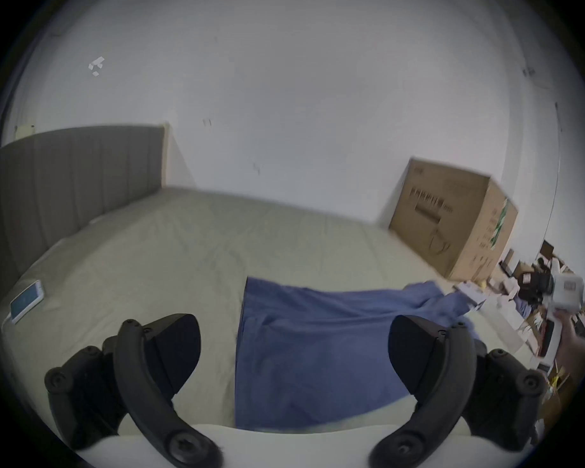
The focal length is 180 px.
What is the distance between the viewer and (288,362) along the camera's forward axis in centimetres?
24.3

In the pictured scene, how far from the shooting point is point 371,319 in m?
0.36

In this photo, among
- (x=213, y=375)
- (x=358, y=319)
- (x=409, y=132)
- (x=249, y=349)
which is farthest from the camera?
(x=409, y=132)

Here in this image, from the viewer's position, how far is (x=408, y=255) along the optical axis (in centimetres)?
75.7

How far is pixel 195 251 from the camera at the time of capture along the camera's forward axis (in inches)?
17.81

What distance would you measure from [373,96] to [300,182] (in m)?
0.69

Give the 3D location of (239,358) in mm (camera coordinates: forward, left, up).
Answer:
(234, 84, -195)

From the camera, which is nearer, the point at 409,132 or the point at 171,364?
the point at 171,364

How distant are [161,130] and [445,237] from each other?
1.58 m

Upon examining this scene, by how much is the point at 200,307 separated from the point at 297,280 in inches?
9.43

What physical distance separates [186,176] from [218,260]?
31.34 inches

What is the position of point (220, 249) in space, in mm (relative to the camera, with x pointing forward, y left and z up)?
(490, 205, -44)

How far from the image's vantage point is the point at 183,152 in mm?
881

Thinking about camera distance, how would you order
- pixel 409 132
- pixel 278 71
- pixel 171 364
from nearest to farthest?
1. pixel 171 364
2. pixel 278 71
3. pixel 409 132

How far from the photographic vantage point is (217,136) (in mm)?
862

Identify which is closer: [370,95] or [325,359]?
[325,359]

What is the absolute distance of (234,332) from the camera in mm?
276

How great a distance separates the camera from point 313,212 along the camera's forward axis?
3.292ft

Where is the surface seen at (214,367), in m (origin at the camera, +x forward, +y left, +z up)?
(0.209, 0.117, -0.201)

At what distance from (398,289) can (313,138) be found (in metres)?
0.84

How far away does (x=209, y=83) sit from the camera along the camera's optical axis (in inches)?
27.88

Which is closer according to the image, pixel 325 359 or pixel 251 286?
pixel 325 359

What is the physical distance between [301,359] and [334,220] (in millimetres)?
784
